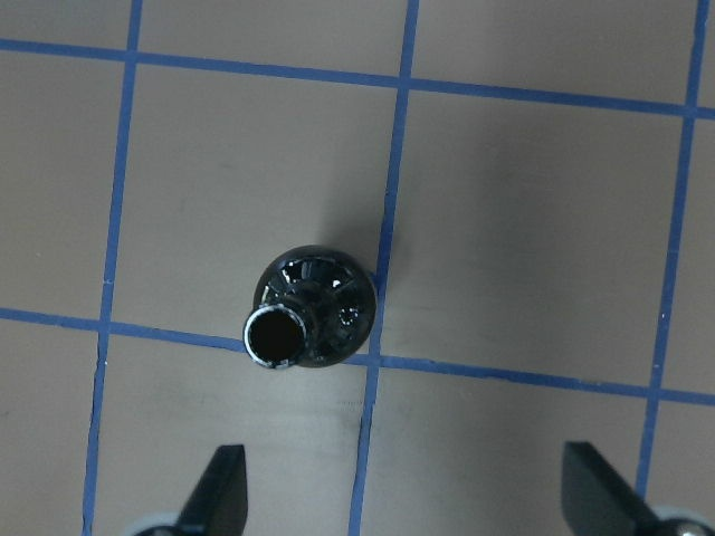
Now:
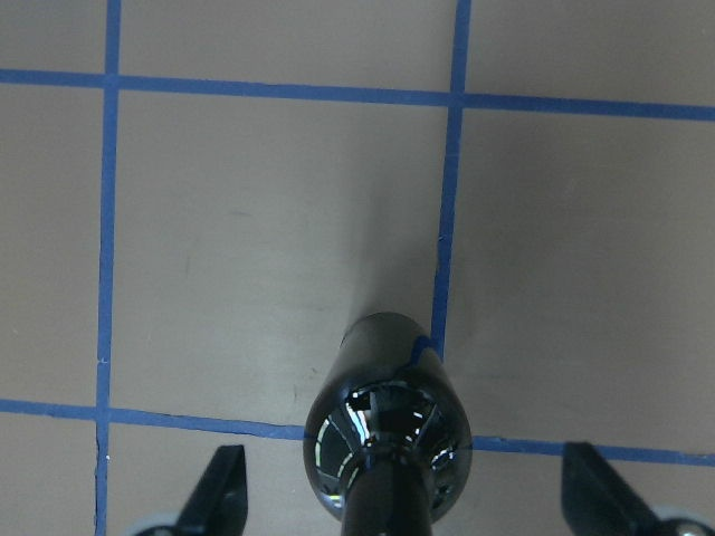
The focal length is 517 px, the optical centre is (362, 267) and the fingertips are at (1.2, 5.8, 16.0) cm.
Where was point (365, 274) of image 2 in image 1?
[325, 219]
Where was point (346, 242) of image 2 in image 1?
[311, 193]
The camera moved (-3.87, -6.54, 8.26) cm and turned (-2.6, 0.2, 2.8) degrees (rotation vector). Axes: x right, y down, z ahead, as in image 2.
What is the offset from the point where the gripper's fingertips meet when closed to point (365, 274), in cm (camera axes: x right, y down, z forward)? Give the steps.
Match in image 1: (325, 219)
Lens distortion: small
With the camera's turn undone = (325, 219) rotated by (2.6, -0.2, -2.8) degrees = (320, 197)
Parallax in y = 197 - 274 = -77 px
Pixels from centre = 197 - 267 = -70 px
Depth = (focal length * move down - pixels from centre * move ahead) / parallax = (517 * (-6.54) - (-70) * 8.26) / (-77) = (-3381.18 - (-578.2)) / (-77) = -2802.98 / (-77) = 36.4 cm
Right of the camera = (x - centre x) * depth / focal length = (365 - 362) * 36.4 / 517 = 0.2 cm
Down from the camera = (y - centre y) * depth / focal length = (274 - 267) * 36.4 / 517 = 0.5 cm
Offset = (right, down, depth) - fingertips = (0.2, 0.5, 36.4) - (1.2, 5.8, 16.0) = (-1.0, -5.3, 20.4) cm
Between the fingers? no
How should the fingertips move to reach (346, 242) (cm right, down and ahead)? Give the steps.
Match in image 1: (311, 193)
Lens distortion: small
With the camera's turn undone = (311, 193) rotated by (2.6, -0.2, -2.8) degrees = (305, 172)
Parallax in y = 172 - 242 = -70 px
Pixels from centre = 172 - 267 = -95 px
Depth = (focal length * move down - pixels from centre * move ahead) / parallax = (517 * (-6.54) - (-95) * 8.26) / (-70) = (-3381.18 - (-784.7)) / (-70) = -2596.48 / (-70) = 37.1 cm
Right of the camera = (x - centre x) * depth / focal length = (346 - 362) * 37.1 / 517 = -1.1 cm
Down from the camera = (y - centre y) * depth / focal length = (242 - 267) * 37.1 / 517 = -1.8 cm
Offset = (right, down, depth) - fingertips = (-1.1, -1.8, 37.1) - (1.2, 5.8, 16.0) = (-2.3, -7.6, 21.1) cm
Between the fingers? no
